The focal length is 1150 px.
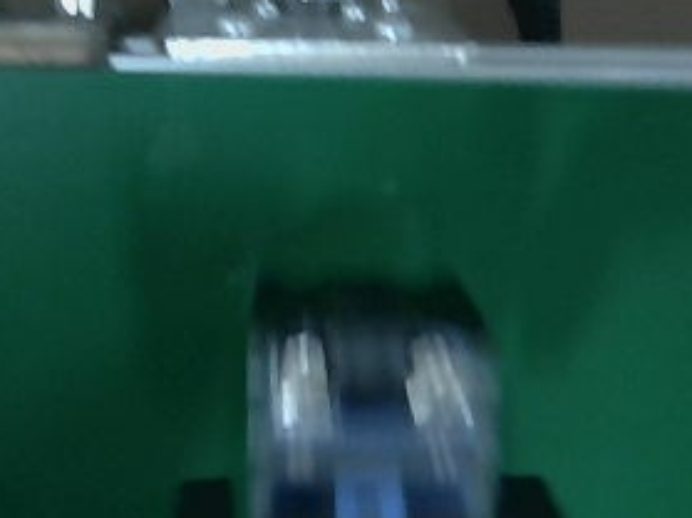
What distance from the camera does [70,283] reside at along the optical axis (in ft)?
0.571

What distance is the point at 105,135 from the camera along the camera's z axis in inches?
6.51

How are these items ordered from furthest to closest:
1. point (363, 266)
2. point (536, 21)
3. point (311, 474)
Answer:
point (536, 21) > point (363, 266) > point (311, 474)

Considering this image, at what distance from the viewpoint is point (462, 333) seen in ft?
0.543

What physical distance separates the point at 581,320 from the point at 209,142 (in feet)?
0.211

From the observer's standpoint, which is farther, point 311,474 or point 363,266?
point 363,266

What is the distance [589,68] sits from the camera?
0.173 meters

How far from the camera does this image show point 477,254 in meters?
0.178

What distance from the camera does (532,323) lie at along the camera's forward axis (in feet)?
0.600

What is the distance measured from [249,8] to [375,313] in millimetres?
51

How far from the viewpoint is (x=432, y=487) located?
152 mm

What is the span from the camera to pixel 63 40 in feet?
0.522

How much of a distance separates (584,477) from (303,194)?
6.6 cm

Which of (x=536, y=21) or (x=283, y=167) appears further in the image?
(x=536, y=21)

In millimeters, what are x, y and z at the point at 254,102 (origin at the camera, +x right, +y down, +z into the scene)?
(-13, -23, 165)

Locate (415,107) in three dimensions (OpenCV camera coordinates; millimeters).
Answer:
(10, -22, 167)

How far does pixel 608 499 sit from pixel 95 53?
0.357ft

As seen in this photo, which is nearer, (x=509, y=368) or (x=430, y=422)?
(x=430, y=422)

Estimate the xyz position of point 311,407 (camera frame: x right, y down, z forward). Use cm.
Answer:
(-0.5, 1.9, 15.3)

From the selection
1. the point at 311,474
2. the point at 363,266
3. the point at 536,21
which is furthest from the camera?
the point at 536,21

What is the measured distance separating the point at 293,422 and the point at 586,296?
0.056 m

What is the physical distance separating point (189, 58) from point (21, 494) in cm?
7.6

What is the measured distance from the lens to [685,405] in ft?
0.622
